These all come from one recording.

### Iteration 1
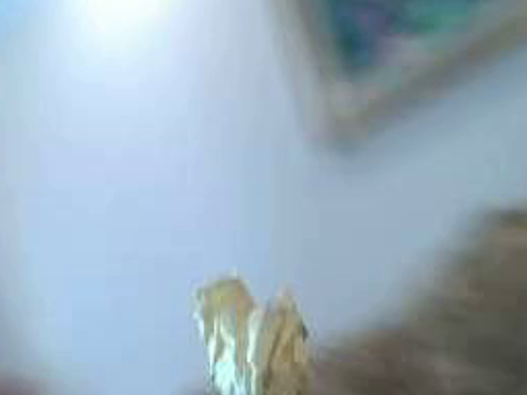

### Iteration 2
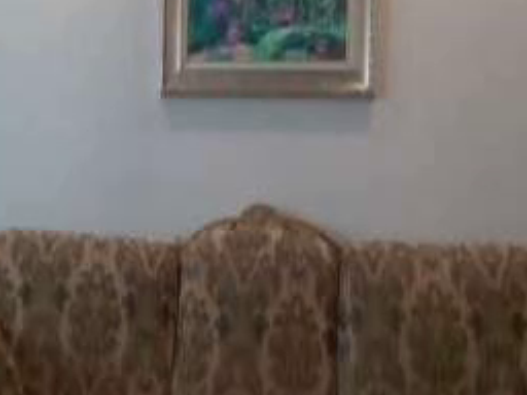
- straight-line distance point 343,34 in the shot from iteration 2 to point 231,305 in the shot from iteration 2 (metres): 0.89
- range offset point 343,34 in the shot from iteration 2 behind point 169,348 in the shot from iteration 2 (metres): 0.36
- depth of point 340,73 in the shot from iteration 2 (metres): 2.52
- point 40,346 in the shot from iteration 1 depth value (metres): 2.42
